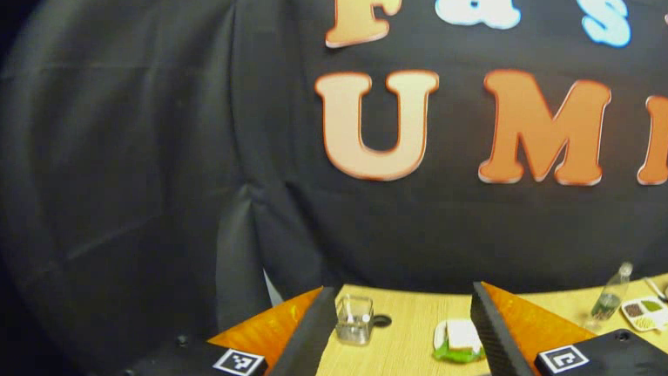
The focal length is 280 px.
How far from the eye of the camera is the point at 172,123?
57.5 cm

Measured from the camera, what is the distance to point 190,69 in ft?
1.938

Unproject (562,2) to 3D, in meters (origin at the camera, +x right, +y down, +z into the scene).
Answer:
(0.461, -0.460, 0.313)

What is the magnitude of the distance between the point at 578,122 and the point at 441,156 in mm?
311

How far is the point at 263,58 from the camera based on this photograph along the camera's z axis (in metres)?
0.650

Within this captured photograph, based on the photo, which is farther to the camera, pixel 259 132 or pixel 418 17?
pixel 259 132

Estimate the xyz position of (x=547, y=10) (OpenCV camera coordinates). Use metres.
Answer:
(0.422, -0.426, 0.339)

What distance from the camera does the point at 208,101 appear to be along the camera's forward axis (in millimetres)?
679

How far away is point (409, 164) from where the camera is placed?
566mm

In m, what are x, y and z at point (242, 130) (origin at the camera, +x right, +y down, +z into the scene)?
(-0.255, -0.170, 0.721)

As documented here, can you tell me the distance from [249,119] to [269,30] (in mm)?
278

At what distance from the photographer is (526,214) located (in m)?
0.476

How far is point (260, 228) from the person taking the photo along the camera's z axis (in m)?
0.787

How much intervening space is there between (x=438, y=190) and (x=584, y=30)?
1.773 ft

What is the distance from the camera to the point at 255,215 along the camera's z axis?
2.558 feet

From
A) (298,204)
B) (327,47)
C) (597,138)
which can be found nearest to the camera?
(597,138)

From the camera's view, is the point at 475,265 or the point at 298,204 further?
the point at 298,204

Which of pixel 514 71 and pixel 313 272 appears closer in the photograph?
pixel 514 71

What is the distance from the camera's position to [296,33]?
605 mm

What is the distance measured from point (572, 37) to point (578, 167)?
330mm

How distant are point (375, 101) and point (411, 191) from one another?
227mm

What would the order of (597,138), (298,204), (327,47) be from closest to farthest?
(597,138) < (327,47) < (298,204)

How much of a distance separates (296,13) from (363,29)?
0.208 meters
